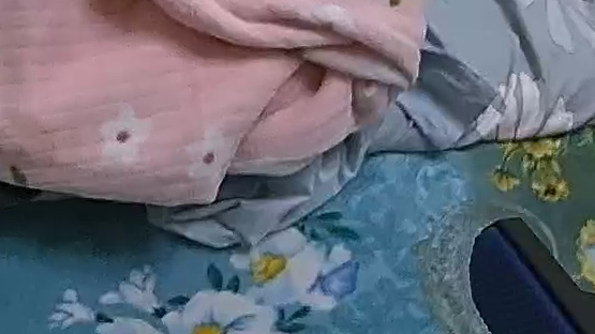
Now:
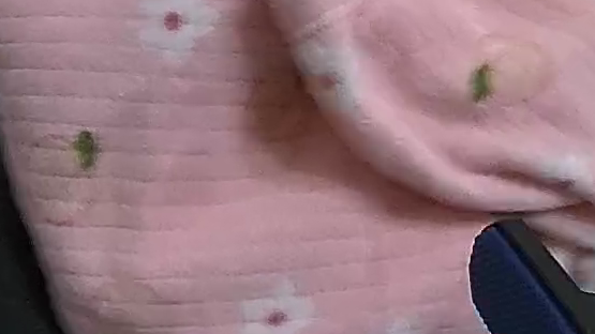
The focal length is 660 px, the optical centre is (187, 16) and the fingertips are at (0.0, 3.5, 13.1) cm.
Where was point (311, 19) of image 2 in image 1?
out of view
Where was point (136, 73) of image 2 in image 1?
out of view
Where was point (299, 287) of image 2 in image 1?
[138, 111]
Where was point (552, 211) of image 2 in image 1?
[323, 47]
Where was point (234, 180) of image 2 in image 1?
[86, 42]
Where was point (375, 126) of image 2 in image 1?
out of view
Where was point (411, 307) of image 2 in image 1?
[219, 119]
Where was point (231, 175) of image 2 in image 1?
[83, 38]
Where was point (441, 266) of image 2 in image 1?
[238, 90]
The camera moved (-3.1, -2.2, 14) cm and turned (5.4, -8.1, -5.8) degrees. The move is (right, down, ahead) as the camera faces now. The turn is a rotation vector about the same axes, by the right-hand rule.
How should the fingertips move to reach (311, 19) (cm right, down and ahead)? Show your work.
Same point in image 1: out of view, so can't triangulate
Depth by eye ≈ 27.9 cm
Right of the camera = (x − centre x) × depth / focal length = (311 − 187) × 27.9 / 660 = 5.2 cm
Down from the camera = (y − centre y) × depth / focal length = (19 − 16) × 27.9 / 660 = 0.1 cm
Offset = (right, down, depth) − fingertips = (5.2, 0.1, 27.9) − (0.0, 3.5, 13.1) = (5.2, -3.4, 14.8) cm
Between the fingers? no
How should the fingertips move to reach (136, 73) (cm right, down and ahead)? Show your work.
Same point in image 1: out of view, so can't triangulate
Depth by eye ≈ 29.7 cm
Right of the camera = (x − centre x) × depth / focal length = (136 − 187) × 29.7 / 660 = -2.3 cm
Down from the camera = (y − centre y) × depth / focal length = (73 − 16) × 29.7 / 660 = 2.6 cm
Offset = (right, down, depth) − fingertips = (-2.3, 2.6, 29.7) − (0.0, 3.5, 13.1) = (-2.3, -0.9, 16.6) cm
Between the fingers? no
